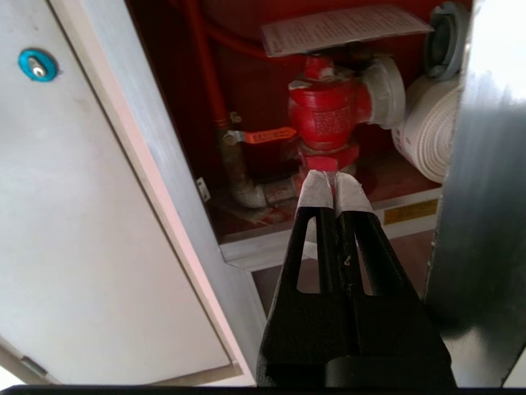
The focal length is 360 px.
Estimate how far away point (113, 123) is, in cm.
62.3
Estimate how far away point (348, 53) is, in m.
0.528
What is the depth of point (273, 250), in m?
0.582
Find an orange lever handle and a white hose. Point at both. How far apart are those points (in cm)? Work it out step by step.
Orange lever handle: pixel (254, 137), depth ≈ 50.8 cm
White hose: pixel (422, 135), depth ≈ 54.8 cm
Difference across the image ≈ 25.4 cm
Depth difference = 54.8 - 50.8 = 4.0 cm
Straight-line distance = √(difference across the image² + depth difference²) = √(25.4² + 4.0²) = 25.7 cm
